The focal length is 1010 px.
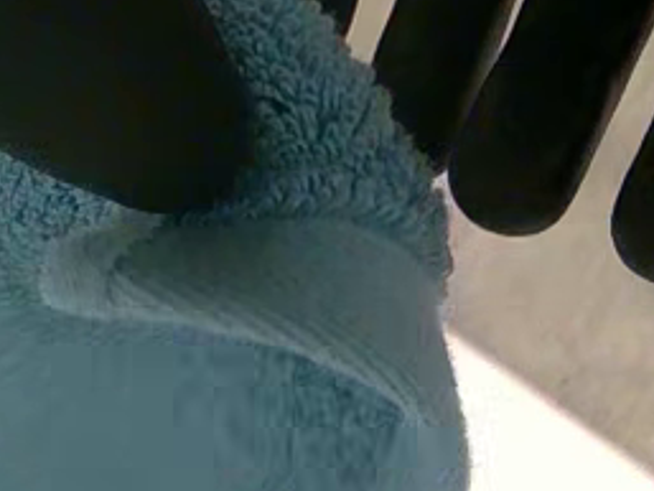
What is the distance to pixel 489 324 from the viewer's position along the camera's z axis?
67.7cm

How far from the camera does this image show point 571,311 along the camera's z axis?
2.165ft

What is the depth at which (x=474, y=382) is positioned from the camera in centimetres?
63.4

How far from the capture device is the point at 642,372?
654 millimetres

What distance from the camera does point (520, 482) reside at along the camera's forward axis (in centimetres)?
53.9

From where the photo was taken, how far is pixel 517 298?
2.195 ft

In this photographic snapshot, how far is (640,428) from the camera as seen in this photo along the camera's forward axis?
2.169ft
